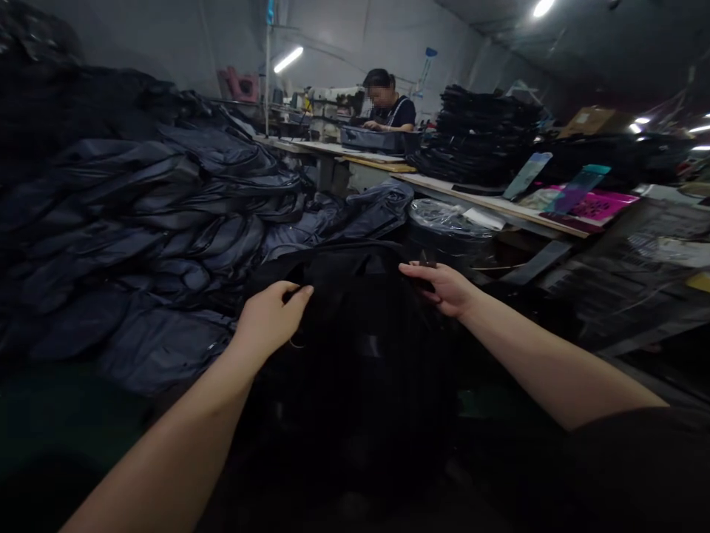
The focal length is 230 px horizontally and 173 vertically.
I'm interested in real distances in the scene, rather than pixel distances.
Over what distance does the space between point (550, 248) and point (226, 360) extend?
104.4cm

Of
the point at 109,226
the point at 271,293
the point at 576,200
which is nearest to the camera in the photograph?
the point at 271,293

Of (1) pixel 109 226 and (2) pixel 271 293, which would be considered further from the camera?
(1) pixel 109 226

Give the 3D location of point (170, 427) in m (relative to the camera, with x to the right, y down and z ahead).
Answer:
(-0.156, 0.180, 0.187)

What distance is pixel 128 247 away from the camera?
3.240ft

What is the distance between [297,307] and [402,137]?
1.44 metres

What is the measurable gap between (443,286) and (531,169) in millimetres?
890

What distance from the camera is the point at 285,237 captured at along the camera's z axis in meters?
1.23

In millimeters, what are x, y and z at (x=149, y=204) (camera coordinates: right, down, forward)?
(-885, -355, 973)

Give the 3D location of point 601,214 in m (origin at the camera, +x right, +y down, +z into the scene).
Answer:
(0.849, -0.240, 0.846)

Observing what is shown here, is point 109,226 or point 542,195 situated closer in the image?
point 542,195

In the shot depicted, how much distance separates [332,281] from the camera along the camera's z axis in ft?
1.08

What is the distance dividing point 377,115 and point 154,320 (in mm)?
2180

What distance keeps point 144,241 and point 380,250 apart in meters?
1.18

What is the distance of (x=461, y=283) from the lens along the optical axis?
0.965 ft

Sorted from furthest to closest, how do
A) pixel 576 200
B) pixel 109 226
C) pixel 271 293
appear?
pixel 109 226, pixel 576 200, pixel 271 293

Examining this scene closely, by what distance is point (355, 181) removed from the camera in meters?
1.37

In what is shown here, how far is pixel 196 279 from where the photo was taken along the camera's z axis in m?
0.97

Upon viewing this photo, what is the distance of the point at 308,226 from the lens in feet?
4.18

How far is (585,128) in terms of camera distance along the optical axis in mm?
2109

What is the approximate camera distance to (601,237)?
1225 millimetres

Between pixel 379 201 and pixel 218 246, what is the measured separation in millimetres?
740

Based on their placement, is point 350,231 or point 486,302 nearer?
point 486,302
